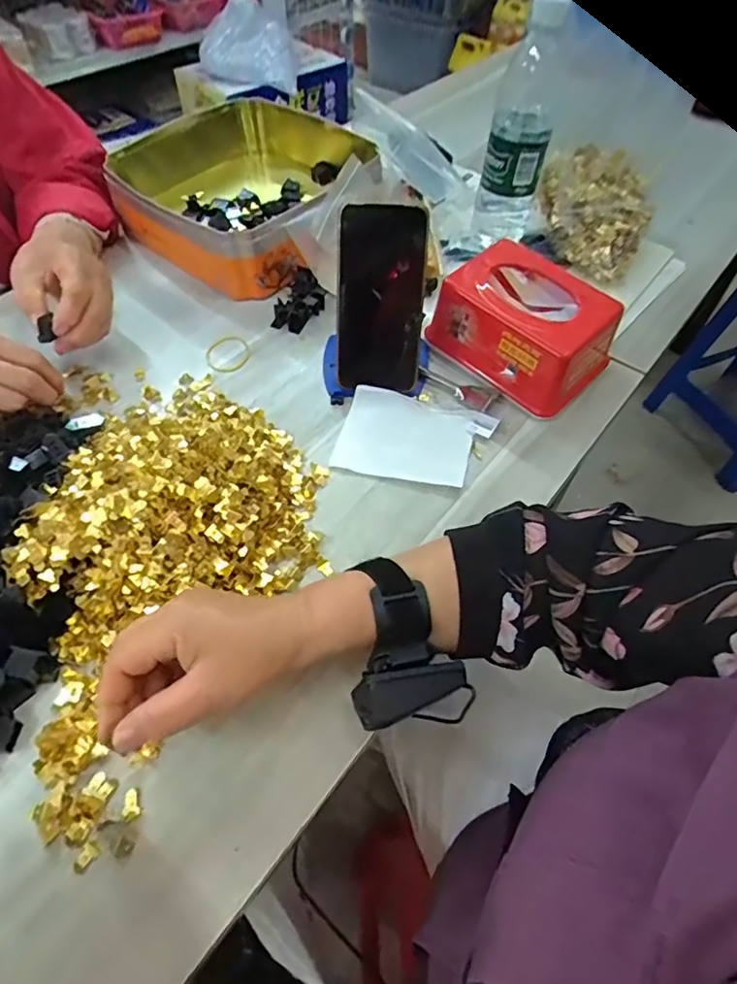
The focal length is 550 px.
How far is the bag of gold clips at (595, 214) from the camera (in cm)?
62.4
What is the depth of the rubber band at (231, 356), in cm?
56.2
